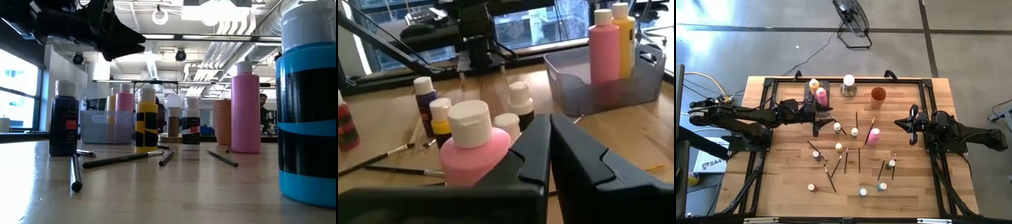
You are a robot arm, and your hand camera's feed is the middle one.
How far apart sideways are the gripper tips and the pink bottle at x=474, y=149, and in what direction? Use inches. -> 1.8 inches left, more or less.
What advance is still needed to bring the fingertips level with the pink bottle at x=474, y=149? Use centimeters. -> Approximately 5.9 centimeters.
